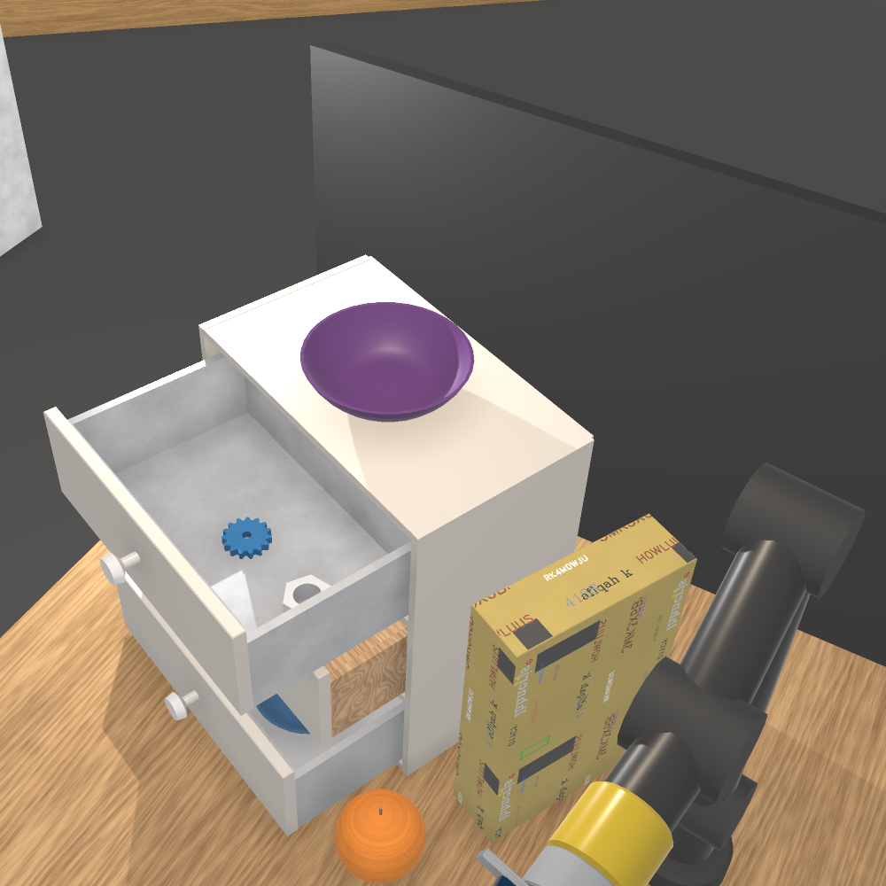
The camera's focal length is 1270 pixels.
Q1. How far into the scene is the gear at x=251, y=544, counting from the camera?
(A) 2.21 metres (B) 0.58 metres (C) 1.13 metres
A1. (C) 1.13 metres

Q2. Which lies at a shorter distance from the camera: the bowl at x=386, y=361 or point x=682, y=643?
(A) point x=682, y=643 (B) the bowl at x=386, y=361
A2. (B) the bowl at x=386, y=361

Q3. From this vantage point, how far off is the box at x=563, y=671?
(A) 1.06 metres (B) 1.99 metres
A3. (A) 1.06 metres

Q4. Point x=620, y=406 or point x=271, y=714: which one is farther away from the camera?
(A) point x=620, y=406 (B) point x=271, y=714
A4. (A) point x=620, y=406

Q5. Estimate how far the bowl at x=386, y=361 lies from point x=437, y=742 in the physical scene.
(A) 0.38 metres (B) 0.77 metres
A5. (A) 0.38 metres

